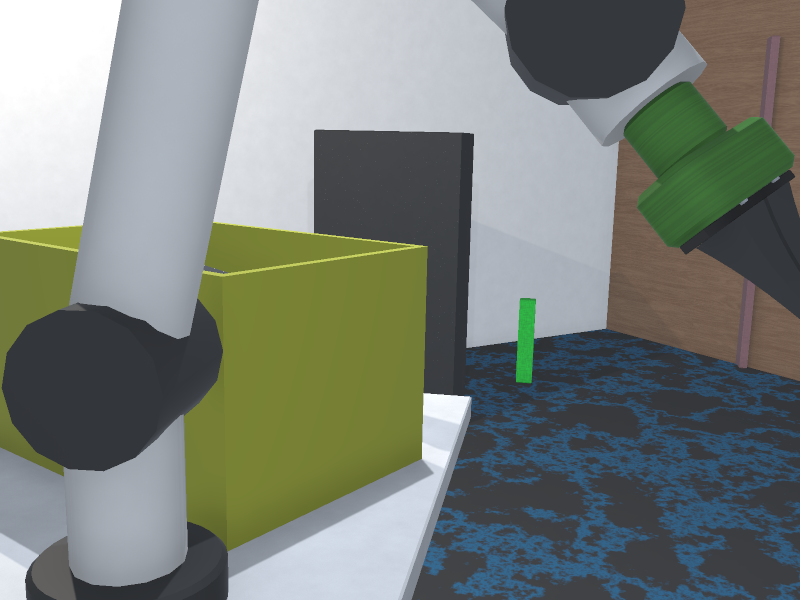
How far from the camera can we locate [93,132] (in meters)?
3.076

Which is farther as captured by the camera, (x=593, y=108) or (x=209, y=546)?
(x=209, y=546)

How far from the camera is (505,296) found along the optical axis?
4.242m

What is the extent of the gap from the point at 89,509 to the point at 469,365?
3.349m

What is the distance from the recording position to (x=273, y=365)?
684 mm

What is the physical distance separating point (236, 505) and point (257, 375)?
10.4 centimetres

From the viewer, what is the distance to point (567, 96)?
19.58 inches

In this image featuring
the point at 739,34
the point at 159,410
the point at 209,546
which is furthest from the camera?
the point at 739,34

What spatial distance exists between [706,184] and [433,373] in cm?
251.4

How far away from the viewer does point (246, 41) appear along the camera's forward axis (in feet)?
1.680

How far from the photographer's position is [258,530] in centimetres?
69.5

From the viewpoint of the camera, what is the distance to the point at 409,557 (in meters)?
0.667

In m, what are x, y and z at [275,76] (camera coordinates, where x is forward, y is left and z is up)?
(3.407, 0.500, 0.897)

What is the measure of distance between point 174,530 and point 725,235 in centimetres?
39.8

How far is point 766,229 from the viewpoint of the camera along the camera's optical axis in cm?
49.5

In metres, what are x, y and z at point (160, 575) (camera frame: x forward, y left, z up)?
(0.562, 0.159, -0.182)

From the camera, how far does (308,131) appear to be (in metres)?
3.524

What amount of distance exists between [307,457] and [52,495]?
24.0 centimetres

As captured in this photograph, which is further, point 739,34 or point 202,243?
point 739,34

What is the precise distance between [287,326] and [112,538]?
218 mm

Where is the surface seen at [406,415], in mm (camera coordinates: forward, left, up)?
(841, -6, -114)

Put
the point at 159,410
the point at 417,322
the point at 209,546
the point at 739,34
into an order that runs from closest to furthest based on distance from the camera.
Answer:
the point at 159,410
the point at 209,546
the point at 417,322
the point at 739,34
